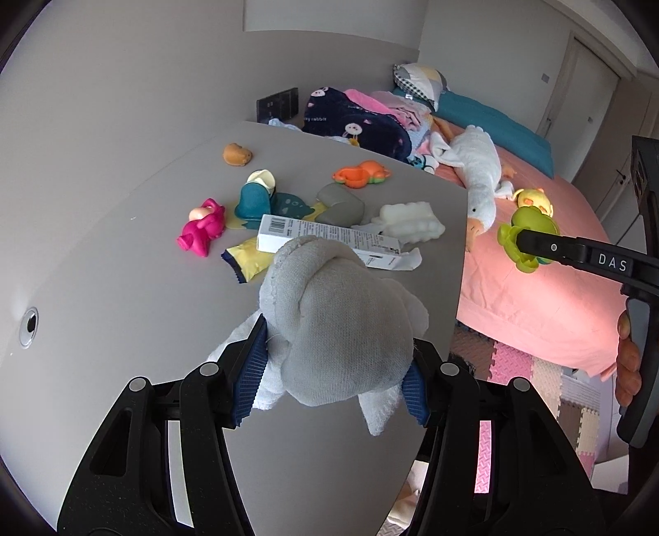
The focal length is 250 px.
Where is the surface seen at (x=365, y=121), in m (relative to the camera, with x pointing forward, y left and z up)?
(0.572, -0.089, 0.360)

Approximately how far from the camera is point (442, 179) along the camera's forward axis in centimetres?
40.2

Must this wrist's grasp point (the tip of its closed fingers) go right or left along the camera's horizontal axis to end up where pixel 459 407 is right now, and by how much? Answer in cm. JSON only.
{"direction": "right", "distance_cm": 3.7}

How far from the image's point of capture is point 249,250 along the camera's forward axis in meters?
0.240

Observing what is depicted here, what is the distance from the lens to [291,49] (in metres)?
0.478

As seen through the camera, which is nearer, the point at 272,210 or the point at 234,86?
the point at 272,210

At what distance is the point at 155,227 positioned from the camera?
0.886ft

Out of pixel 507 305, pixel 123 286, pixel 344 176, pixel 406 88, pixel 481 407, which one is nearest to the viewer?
pixel 481 407

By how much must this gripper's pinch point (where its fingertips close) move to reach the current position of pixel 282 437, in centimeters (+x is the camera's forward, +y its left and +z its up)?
(2.7, 3.7, -9.7)

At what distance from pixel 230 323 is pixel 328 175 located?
0.257 metres

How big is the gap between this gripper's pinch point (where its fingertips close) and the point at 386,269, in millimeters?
148

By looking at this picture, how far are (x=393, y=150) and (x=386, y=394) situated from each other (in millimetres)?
590

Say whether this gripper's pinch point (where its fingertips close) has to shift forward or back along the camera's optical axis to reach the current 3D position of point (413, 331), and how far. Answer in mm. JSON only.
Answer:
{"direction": "back", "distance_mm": 35}

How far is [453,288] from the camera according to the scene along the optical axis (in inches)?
10.24

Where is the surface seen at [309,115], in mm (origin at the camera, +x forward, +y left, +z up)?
(607, 58, 400)

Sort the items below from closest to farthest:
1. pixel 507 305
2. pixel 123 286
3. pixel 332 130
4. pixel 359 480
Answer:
pixel 359 480, pixel 123 286, pixel 332 130, pixel 507 305

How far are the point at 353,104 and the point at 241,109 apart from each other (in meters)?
0.302

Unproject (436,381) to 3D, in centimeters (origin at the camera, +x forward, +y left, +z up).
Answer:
(7.2, -3.5, -3.9)

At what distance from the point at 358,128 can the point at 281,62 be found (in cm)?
26.7

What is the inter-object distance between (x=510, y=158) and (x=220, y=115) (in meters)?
1.781

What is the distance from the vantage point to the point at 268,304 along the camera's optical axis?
94mm

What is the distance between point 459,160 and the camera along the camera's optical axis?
0.910 meters

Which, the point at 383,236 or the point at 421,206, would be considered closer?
the point at 383,236

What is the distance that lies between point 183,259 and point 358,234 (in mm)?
190

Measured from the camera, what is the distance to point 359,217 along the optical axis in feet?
0.917

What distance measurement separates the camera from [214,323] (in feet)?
0.682

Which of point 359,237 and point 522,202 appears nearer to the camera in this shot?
point 359,237
